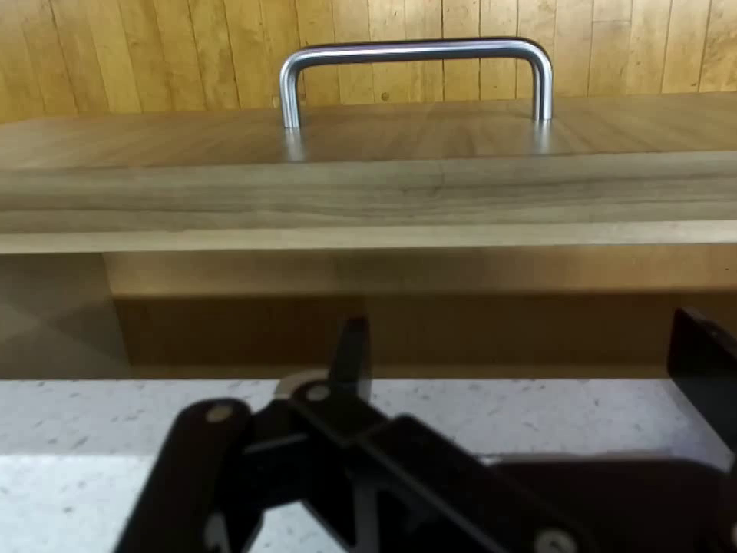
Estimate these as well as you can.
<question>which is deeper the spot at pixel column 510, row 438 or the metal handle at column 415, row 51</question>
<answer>metal handle at column 415, row 51</answer>
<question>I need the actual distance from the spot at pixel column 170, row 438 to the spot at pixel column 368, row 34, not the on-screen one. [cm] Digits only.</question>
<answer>87.3</answer>
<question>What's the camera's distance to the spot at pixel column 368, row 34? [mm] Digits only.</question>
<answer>879</answer>
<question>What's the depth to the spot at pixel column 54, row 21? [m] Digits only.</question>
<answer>0.941</answer>
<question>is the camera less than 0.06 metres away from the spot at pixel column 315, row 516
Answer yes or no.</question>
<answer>no</answer>
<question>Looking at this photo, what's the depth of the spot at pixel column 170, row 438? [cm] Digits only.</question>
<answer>10.5</answer>
